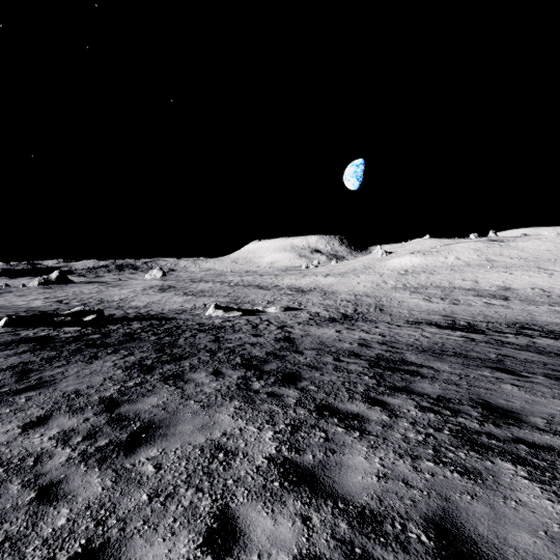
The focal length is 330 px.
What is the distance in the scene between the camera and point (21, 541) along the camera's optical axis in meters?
2.58

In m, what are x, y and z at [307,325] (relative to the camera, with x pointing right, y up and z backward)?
(1.89, -3.31, -23.56)

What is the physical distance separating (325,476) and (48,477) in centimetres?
315

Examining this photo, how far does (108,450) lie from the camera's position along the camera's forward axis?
165 inches

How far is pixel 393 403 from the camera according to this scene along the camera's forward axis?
612cm

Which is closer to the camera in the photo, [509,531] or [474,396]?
[509,531]

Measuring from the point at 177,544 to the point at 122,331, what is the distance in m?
16.6

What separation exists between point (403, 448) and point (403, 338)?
13.5 m

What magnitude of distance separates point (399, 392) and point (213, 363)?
5265mm

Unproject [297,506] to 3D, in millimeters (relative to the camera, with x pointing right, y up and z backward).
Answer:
(160, -2204, -3122)

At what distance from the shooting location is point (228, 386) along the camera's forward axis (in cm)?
730

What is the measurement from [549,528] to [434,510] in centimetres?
87

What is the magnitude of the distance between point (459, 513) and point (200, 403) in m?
4.38

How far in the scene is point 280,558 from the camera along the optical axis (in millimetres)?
2499

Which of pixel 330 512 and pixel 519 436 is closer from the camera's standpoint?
pixel 330 512

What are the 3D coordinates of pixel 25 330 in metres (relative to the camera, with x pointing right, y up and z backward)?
(-13.70, -2.76, -16.90)

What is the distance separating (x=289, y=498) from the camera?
10.7 feet

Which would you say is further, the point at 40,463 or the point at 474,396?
the point at 474,396

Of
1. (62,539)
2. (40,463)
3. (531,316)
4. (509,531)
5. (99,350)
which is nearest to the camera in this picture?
(62,539)

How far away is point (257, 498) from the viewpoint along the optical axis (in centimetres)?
325

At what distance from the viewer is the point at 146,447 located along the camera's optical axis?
431 centimetres

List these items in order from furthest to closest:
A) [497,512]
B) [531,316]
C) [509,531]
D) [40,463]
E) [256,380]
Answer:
1. [531,316]
2. [256,380]
3. [40,463]
4. [497,512]
5. [509,531]

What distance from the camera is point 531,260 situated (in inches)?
2230
